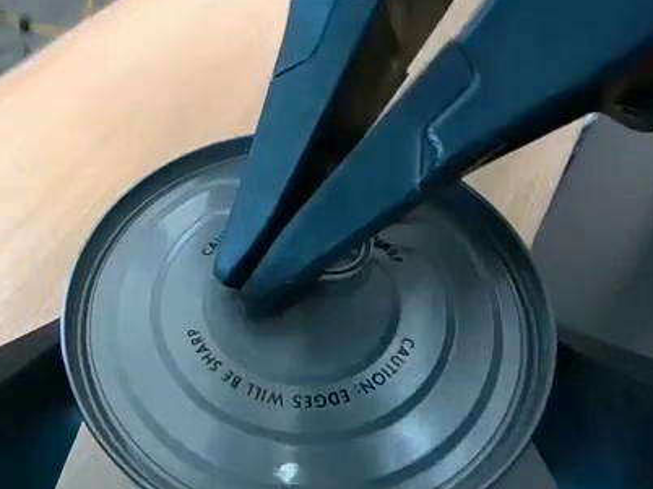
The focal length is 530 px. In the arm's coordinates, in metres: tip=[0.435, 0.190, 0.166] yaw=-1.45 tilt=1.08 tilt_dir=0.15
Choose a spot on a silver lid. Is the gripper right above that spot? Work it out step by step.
Silver lid: pixel (312, 369)
Going straight down, the gripper lands at: (300, 332)
Offset right in the picture ≈ 0.001 m
Offset up in the picture ≈ -0.018 m
Picture right, in the arm's axes = (cos(yaw), sin(yaw)) = (cos(-1.45), sin(-1.45)) = (0.121, -0.993)
Picture up, in the arm's axes = (-sin(yaw), cos(yaw)) = (0.993, 0.121)
Move = offset right × picture right + offset up × picture up = 0.001 × (0.121, -0.993) + (-0.018) × (0.993, 0.121) = (-0.018, -0.003) m
Goal = tip + move = (0.435, 0.190) + (-0.018, -0.003) = (0.417, 0.187) m
Length of the move = √((-0.018)² + (-0.003)²) = 0.018 m
Lined up (within 0.02 m)? 0.018 < 0.02, so yes
